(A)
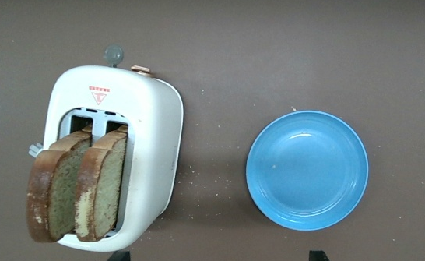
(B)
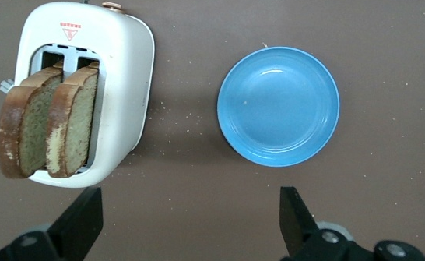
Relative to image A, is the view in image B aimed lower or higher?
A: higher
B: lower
B
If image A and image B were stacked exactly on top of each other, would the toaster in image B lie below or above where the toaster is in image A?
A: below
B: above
B
